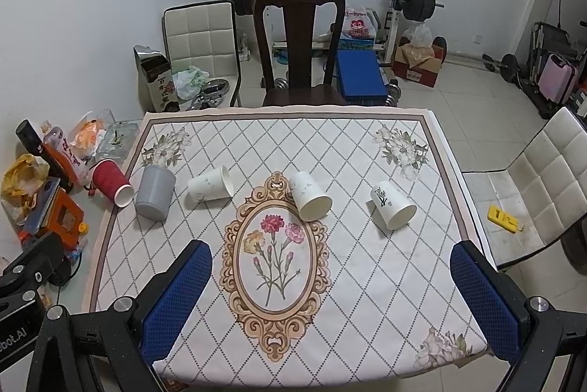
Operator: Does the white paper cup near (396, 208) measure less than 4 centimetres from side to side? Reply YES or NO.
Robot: NO
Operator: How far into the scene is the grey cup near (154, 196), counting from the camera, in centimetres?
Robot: 50.8 centimetres
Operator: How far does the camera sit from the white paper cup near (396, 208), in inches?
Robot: 21.3 inches
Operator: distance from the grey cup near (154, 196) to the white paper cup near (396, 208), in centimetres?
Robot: 49.7 centimetres
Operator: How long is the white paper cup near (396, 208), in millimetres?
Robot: 101 millimetres
